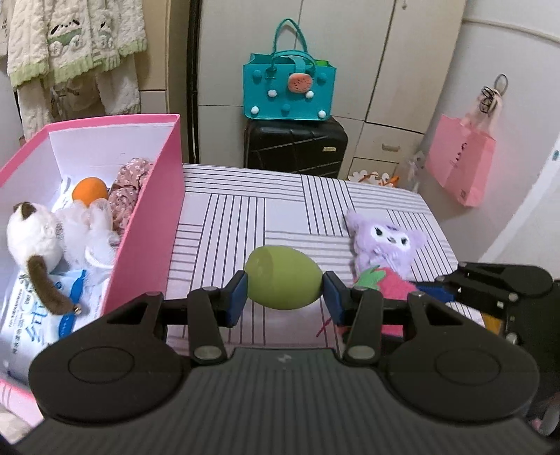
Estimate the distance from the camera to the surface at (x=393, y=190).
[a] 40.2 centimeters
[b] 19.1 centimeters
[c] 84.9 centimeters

[a] 40.2 centimeters

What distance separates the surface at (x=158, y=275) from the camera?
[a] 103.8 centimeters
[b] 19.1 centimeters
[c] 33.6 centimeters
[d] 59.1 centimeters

[b] 19.1 centimeters

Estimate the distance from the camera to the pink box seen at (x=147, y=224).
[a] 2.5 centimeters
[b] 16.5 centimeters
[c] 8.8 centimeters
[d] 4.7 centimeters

[b] 16.5 centimeters

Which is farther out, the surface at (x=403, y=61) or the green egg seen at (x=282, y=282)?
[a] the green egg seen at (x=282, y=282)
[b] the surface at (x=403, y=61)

[b] the surface at (x=403, y=61)

